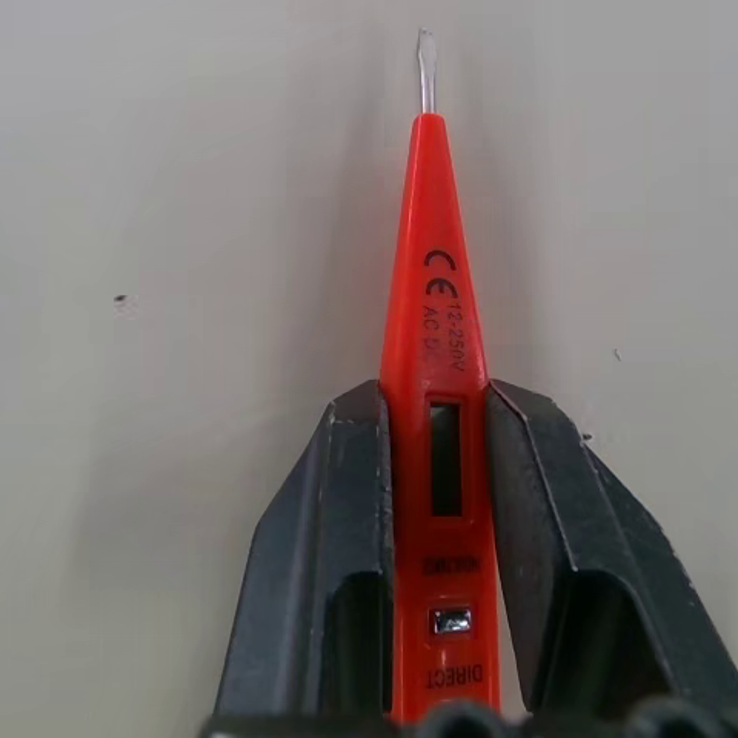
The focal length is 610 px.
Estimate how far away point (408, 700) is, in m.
0.09
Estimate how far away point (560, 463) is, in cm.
7.1
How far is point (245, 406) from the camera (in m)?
0.10
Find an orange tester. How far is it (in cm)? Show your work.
Location: (434, 386)
Endpoints: (382, 391), (485, 387)
Span in pixels = sqrt((485 - 382)^2 + (391 - 387)^2) = 103 px
Actual span: about 1.5 cm
Distance = focal length * actual span / span in pixels = 610 * 1.5 / 103 = 8.9 cm
